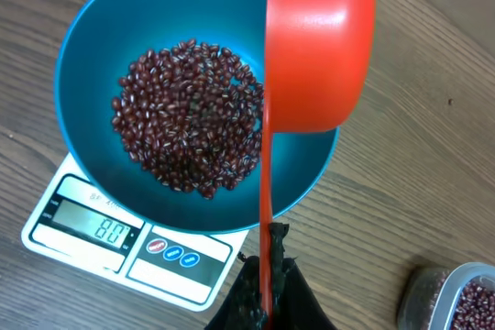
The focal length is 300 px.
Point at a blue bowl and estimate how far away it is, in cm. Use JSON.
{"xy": [79, 109], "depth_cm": 17.0}
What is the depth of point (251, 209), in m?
0.20
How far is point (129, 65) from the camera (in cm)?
21.5
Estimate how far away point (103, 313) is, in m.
0.24
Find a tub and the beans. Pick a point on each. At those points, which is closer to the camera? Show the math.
Tub: pixel (427, 284), depth ≈ 29.3 cm
Beans: pixel (190, 115), depth ≈ 22.4 cm
Comparison: 22.4 < 29.3
Answer: beans
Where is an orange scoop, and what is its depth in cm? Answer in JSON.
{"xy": [318, 63], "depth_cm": 9.1}
